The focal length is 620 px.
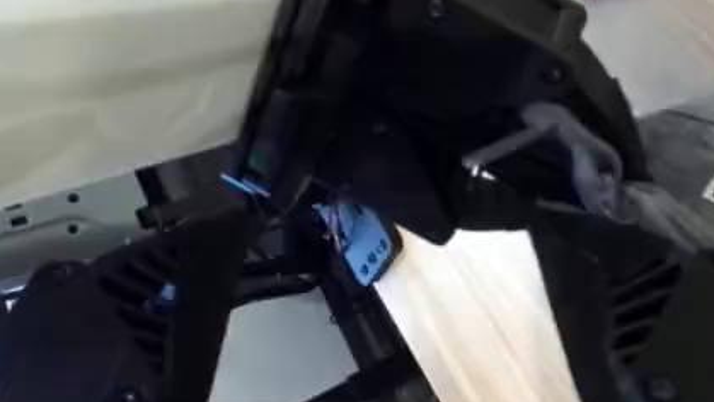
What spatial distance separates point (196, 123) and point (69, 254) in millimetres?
225

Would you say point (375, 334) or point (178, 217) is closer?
point (178, 217)

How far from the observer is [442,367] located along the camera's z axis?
44.2cm

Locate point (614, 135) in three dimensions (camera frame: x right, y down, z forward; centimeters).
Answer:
(7.7, -2.0, 18.1)

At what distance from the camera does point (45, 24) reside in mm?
122

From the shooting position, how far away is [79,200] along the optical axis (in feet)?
1.200

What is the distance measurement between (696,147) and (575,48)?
6.6 centimetres

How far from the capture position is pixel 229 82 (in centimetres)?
16.8

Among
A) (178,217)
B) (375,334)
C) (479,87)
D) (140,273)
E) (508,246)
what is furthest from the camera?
(375,334)

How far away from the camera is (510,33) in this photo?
0.155 metres

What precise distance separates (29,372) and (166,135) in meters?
0.071

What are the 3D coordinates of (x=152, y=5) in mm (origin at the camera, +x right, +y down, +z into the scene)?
(-44, -42, 135)

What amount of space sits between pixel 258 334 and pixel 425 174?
2.511m

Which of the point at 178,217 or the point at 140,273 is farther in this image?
the point at 178,217

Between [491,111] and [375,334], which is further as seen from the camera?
[375,334]

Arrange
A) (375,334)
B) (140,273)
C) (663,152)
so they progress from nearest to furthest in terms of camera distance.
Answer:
(140,273), (663,152), (375,334)

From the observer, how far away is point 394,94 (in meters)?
0.179

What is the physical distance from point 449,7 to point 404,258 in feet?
0.985

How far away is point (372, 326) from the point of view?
8.366 ft

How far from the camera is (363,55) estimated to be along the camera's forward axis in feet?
0.553

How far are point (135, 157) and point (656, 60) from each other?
0.197 m

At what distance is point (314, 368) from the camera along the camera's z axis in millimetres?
2629

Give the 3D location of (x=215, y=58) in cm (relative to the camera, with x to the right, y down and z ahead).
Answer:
(-3.5, -3.6, 15.7)
